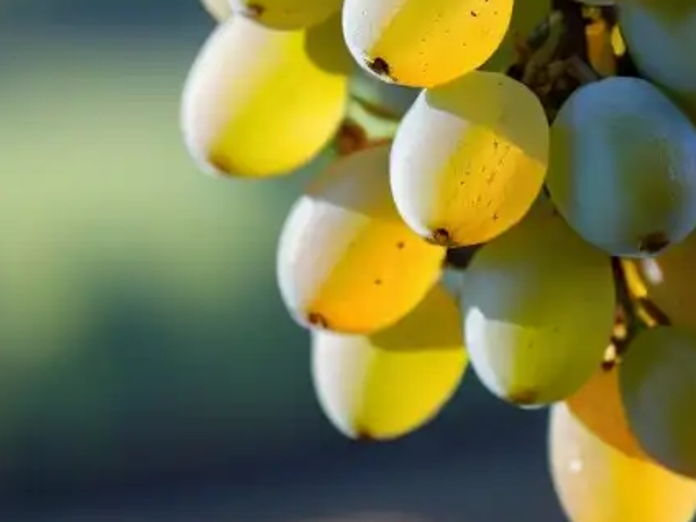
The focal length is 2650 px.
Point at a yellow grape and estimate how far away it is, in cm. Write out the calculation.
Position in the image: (353, 250)
Edge pixels: (347, 155), (358, 334)
Size in pixels = √((358 − 347)² + (334 − 155)²) = 179 px
Physical size ≈ 1.9 cm
Depth = focal length × physical size ÷ size in pixels = 2650 × 1.9 ÷ 179 = 28.1 cm
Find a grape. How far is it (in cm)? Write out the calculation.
Position in the image: (537, 311)
Edge pixels: (527, 404), (547, 207)
Size in pixels = √((547 − 527)² + (404 − 207)²) = 198 px
Physical size ≈ 2.1 cm
Depth = focal length × physical size ÷ size in pixels = 2650 × 2.1 ÷ 198 = 28.1 cm
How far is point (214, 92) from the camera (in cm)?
29.6
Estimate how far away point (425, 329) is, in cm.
29.9
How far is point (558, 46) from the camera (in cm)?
28.3
